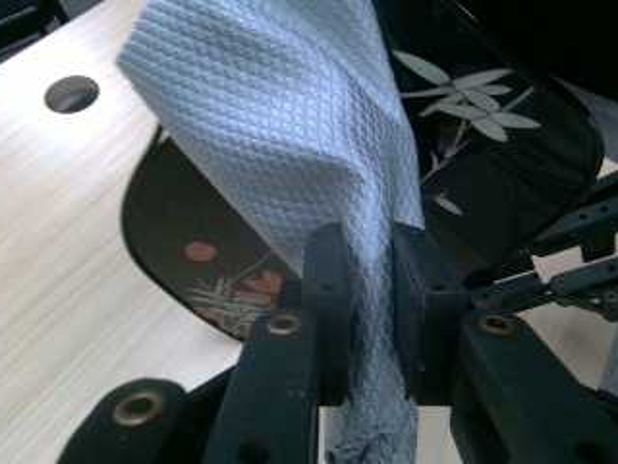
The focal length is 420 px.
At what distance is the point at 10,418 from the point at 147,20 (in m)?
0.299

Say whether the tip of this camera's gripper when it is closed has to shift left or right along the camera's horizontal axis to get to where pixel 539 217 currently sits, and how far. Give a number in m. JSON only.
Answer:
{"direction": "right", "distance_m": 0.091}

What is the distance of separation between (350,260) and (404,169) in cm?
2.8

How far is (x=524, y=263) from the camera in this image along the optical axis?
8.79 inches

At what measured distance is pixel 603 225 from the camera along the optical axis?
0.212m

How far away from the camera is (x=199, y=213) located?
0.183m

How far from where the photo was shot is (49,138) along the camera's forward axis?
38.2 cm

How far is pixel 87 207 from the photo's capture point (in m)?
0.351

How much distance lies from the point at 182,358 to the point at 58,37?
364 millimetres

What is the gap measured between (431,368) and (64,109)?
0.436m

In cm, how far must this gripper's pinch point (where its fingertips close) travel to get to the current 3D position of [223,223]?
9.1

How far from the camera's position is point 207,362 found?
29.8 centimetres

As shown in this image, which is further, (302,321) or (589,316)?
(589,316)

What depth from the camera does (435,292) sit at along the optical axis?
0.237 ft

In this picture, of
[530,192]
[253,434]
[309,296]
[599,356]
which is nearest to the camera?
[253,434]

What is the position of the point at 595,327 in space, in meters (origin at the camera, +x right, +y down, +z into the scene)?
(0.223, 0.074, 0.315)

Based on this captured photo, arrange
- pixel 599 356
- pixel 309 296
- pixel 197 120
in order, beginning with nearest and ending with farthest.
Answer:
pixel 309 296 < pixel 197 120 < pixel 599 356

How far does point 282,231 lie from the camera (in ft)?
0.358

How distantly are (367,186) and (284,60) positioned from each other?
1.29 inches

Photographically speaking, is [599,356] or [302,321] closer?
[302,321]

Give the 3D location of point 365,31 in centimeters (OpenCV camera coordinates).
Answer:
(1.3, -4.6, 9.6)

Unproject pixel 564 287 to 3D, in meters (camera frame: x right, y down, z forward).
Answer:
(0.127, 0.027, 0.202)

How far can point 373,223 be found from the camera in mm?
93

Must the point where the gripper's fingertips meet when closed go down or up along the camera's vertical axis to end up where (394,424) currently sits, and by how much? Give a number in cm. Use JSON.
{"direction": "down", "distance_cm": 3.2}

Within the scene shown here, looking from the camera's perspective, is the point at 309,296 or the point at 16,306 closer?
the point at 309,296

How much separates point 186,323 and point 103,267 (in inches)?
3.20

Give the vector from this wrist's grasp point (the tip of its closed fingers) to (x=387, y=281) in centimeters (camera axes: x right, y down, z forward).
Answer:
(0.4, 0.3, -2.0)
